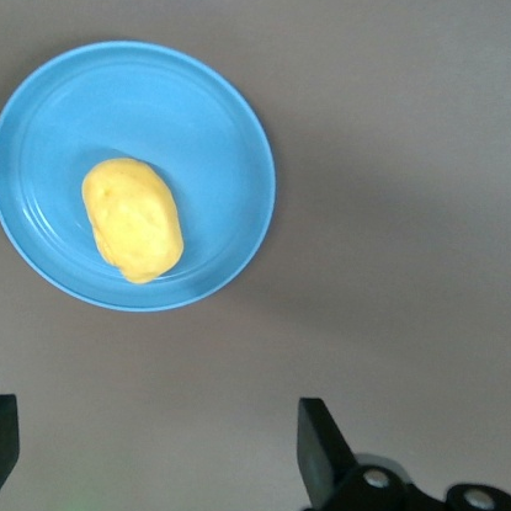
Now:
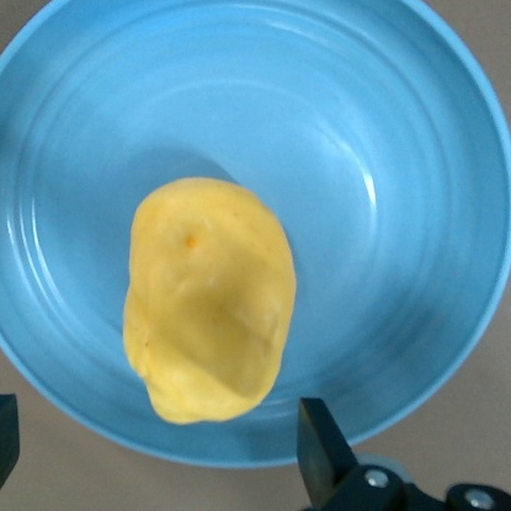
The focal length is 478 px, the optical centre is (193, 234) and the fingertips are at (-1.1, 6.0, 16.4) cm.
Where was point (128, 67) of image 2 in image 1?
[57, 113]
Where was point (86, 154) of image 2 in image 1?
[52, 163]
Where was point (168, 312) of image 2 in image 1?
[110, 228]
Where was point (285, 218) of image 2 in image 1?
[154, 162]
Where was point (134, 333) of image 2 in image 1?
[101, 244]
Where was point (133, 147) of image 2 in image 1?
[73, 153]
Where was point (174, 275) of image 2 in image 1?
[106, 211]
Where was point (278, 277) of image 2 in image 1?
[153, 194]
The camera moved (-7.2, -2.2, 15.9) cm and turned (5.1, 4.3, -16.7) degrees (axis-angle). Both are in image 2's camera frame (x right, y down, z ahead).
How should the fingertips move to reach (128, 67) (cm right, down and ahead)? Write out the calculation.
Match in image 1: (57, 113)
Lens distortion: small
Corrected for the turn = (57, 113) rotated by (-5.1, -4.3, 16.7) degrees = (56, 116)
Disparity in x = 56 - 128 = -72 px
Pixels from centre = 56 - 193 = -137 px
Depth = (focal length * move right - pixels from centre * move ahead) / disparity = (478 * (-7.2) - (-137) * 15.9) / (-72) = (-3441.6 - (-2178.3)) / (-72) = -1263.3 / (-72) = 17.5 cm
Right of the camera = (x - centre x) * depth / focal length = (128 - 193) * 17.5 / 478 = -2.4 cm
Down from the camera = (y - centre y) * depth / focal length = (67 - 234) * 17.5 / 478 = -6.1 cm
From the fingertips = (right, down, depth) - fingertips = (-2.4, -6.1, 17.5) - (-1.1, 6.0, 16.4) = (-1.3, -12.1, 1.1) cm
Between the fingers? no
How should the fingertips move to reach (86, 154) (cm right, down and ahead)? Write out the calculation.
Match in image 1: (52, 163)
Lens distortion: small
Corrected for the turn = (52, 163) rotated by (-5.1, -4.3, 16.7) degrees = (35, 161)
Disparity in x = 35 - 86 = -51 px
Pixels from centre = 35 - 193 = -158 px
Depth = (focal length * move right - pixels from centre * move ahead) / disparity = (478 * (-7.2) - (-158) * 15.9) / (-51) = (-3441.6 - (-2512.2)) / (-51) = -929.4 / (-51) = 18.2 cm
Right of the camera = (x - centre x) * depth / focal length = (86 - 193) * 18.2 / 478 = -4.1 cm
Down from the camera = (y - centre y) * depth / focal length = (154 - 234) * 18.2 / 478 = -3.0 cm
From the fingertips = (right, down, depth) - fingertips = (-4.1, -3.0, 18.2) - (-1.1, 6.0, 16.4) = (-3.0, -9.0, 1.8) cm
Between the fingers? no
